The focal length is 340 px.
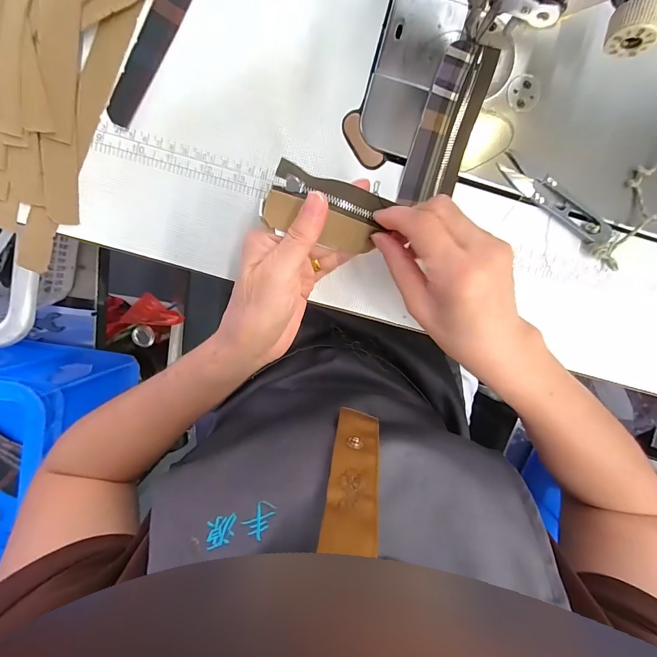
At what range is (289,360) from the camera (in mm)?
417

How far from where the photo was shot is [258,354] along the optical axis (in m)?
0.224

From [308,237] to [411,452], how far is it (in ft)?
0.503

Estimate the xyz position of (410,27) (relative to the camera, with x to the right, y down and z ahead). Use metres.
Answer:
(0.061, -0.224, 0.253)

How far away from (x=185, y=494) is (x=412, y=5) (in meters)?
0.378

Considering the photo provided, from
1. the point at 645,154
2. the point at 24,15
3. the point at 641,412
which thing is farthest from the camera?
the point at 641,412

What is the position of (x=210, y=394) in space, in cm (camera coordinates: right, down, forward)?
(-8.4, 4.7, 24.2)

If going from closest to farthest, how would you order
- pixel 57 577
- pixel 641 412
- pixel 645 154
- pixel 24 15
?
pixel 57 577 → pixel 24 15 → pixel 645 154 → pixel 641 412

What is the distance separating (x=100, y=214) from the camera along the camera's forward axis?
0.853ft

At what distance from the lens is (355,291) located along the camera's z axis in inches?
10.77

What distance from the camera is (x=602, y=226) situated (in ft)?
0.878

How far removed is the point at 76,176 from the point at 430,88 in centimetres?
27.1

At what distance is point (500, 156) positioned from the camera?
268mm

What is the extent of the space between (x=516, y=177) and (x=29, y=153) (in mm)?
360

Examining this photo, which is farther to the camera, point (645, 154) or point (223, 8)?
point (645, 154)

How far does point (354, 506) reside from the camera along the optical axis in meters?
0.180

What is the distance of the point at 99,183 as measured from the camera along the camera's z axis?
257 mm

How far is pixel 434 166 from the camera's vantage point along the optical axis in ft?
0.864

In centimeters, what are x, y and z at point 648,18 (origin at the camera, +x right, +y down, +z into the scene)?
(12.7, -12.3, 13.5)

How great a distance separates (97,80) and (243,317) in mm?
211

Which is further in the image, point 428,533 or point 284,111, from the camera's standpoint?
point 284,111

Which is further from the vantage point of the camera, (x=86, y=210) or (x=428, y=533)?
(x=86, y=210)

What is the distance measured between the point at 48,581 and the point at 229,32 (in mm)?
358
